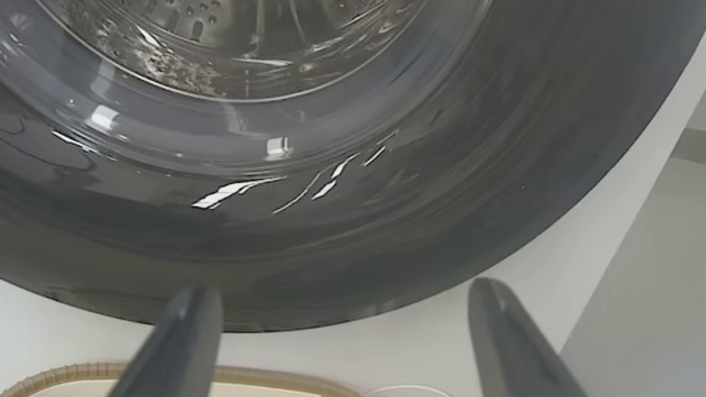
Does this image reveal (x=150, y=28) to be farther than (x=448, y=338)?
No

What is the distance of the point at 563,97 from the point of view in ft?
1.053

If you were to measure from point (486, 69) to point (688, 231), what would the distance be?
819 mm

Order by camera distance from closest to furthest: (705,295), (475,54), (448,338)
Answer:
(475,54) → (448,338) → (705,295)

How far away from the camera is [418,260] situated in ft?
1.222

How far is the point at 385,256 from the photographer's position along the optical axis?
37.3cm

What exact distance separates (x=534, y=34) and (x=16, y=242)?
0.302 metres

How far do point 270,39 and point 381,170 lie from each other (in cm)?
10.3

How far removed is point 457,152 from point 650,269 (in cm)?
68.2

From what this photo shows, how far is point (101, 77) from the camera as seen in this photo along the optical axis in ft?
1.223

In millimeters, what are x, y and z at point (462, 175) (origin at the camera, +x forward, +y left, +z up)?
(348, -60, 12)

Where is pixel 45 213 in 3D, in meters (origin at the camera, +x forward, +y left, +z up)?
(0.361, 0.171, -0.009)

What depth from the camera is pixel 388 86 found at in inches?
14.46

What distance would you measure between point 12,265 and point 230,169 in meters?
0.136

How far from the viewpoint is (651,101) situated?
309 millimetres

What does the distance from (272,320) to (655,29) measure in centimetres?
26.6

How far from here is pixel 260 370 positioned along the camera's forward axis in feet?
1.618

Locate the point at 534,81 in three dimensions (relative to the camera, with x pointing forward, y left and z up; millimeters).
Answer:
(323, -92, 58)

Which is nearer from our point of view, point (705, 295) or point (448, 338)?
point (448, 338)

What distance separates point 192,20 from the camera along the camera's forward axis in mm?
375

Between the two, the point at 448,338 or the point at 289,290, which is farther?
the point at 448,338

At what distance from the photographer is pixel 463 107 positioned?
0.343 m

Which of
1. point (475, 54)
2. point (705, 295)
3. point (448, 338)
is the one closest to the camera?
point (475, 54)
